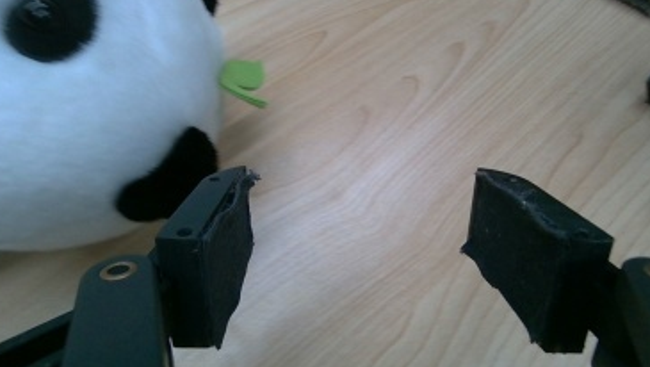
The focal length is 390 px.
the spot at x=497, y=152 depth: 21.9 cm
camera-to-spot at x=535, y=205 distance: 7.8 cm
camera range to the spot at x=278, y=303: 16.6 cm
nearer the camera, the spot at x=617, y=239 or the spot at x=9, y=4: the spot at x=9, y=4
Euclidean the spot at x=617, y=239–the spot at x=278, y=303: 17.6 cm
